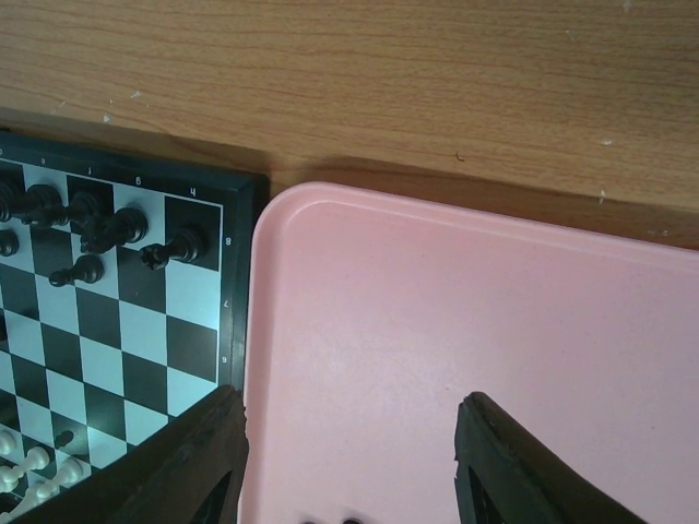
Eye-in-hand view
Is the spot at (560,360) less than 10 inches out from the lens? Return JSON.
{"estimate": true}
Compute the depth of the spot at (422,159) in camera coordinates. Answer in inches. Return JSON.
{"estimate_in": 6.9}
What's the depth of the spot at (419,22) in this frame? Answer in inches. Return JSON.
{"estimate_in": 6.4}
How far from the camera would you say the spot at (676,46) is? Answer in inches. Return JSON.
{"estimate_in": 5.5}
